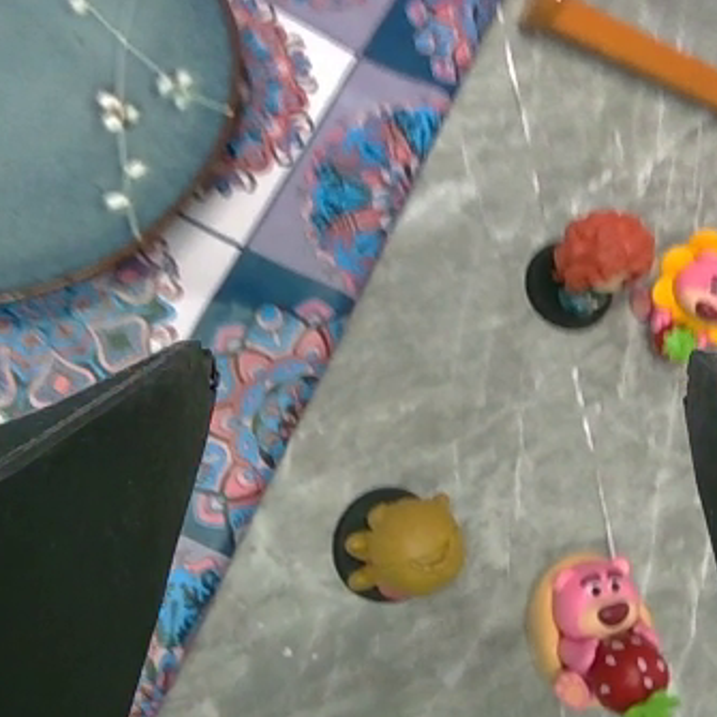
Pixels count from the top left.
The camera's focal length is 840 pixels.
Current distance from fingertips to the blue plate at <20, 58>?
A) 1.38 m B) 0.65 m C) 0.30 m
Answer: C
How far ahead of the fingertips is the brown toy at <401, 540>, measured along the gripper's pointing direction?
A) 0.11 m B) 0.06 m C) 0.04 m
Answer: C
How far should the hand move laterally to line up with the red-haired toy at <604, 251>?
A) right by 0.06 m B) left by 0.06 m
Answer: A
